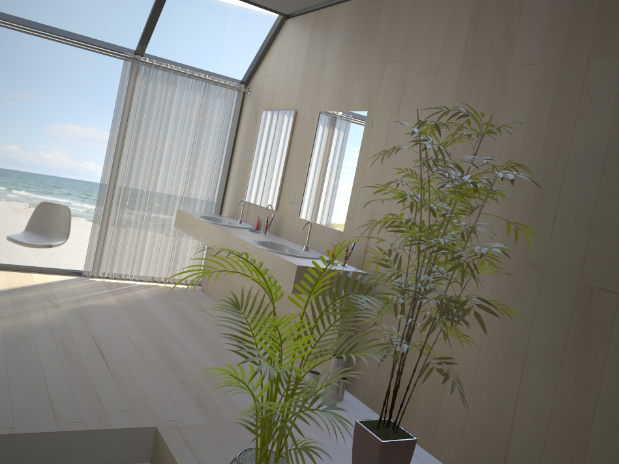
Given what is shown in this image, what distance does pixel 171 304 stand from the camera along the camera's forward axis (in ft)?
16.6

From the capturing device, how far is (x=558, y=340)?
2.57 meters

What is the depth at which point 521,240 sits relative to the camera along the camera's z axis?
2.79 meters

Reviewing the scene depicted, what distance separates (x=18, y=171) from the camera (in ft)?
46.4

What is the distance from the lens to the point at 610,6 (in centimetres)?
251

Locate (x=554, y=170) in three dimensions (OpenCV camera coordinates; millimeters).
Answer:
(1139, -286, 2673)

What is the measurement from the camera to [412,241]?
2653 mm

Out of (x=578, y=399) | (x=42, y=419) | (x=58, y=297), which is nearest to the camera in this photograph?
(x=578, y=399)

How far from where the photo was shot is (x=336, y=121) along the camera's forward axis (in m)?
4.33

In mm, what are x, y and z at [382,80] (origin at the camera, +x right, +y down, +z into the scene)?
(500, -1035, 3889)

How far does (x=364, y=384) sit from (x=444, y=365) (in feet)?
4.24

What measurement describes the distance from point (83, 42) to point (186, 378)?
3.24 metres

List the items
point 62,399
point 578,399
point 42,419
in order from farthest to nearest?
point 62,399, point 42,419, point 578,399

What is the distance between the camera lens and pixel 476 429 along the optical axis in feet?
9.51

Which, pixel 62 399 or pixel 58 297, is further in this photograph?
pixel 58 297

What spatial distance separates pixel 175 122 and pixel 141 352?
8.19 feet

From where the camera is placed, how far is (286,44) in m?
5.21

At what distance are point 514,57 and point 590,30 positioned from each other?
42 cm

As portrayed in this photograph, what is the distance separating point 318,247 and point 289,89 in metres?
1.57

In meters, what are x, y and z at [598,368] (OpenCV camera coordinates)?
(1.18, 0.56, 2.40)

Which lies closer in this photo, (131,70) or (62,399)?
(62,399)

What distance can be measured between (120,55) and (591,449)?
4621mm

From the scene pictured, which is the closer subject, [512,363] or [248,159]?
[512,363]
